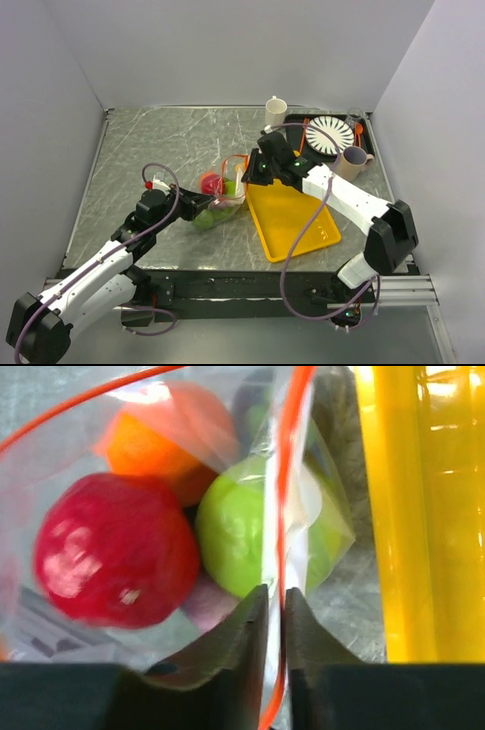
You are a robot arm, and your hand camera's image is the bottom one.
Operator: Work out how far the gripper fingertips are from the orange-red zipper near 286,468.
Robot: 5.1cm
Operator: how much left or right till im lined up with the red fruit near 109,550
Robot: 7.3cm to the left
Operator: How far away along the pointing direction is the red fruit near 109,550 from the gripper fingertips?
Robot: 2.7cm
